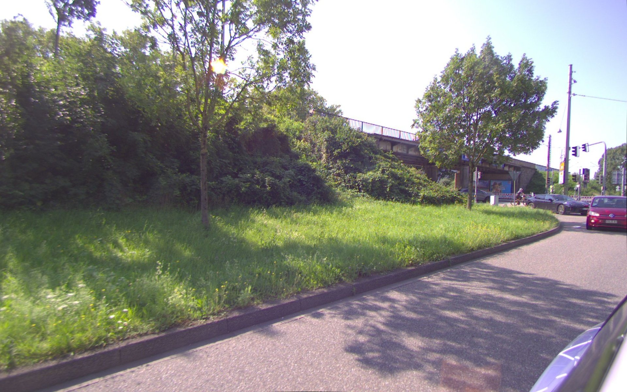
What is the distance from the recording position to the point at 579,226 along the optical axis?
1441 centimetres

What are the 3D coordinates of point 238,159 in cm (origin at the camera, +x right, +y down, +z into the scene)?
(-289, -128, 1319)

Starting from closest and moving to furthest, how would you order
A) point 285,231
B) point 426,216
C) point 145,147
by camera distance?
point 285,231, point 145,147, point 426,216

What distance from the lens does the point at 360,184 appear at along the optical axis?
18.0 metres

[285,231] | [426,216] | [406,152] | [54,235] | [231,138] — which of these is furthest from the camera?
[406,152]

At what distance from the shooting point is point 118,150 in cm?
1051

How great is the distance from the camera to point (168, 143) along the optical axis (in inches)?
462

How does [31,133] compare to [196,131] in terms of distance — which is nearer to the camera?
[31,133]

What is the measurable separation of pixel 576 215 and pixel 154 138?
79.3 feet

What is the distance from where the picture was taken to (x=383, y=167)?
18.8 meters

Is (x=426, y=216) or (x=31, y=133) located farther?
(x=426, y=216)

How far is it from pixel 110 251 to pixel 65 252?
63 cm

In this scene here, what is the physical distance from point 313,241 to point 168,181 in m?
5.40

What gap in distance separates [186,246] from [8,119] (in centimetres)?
627

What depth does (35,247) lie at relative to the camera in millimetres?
5330

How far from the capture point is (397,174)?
1879cm

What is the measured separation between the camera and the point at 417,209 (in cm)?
1407

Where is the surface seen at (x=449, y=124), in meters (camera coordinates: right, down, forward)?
(7.78, -3.62, 17.94)

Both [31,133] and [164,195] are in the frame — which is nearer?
[31,133]

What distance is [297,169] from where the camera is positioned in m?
14.1

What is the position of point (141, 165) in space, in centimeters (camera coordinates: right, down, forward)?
(-514, -79, 995)

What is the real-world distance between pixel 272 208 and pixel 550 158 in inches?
2594

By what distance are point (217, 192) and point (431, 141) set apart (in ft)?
42.0
